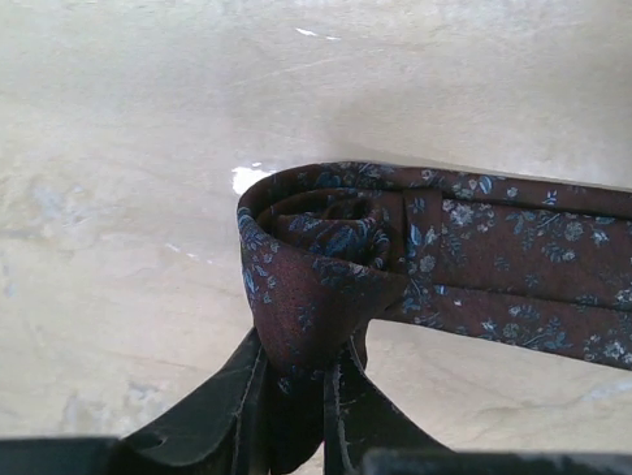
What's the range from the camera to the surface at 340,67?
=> Its depth is about 18.3 centimetres.
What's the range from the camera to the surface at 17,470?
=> Its depth is about 3.2 centimetres.
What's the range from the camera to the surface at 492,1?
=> Its depth is about 16.5 centimetres.
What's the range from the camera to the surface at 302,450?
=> Its depth is about 11.9 centimetres.
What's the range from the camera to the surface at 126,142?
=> Its depth is about 21.1 centimetres.
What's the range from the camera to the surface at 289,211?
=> Its depth is about 14.7 centimetres.
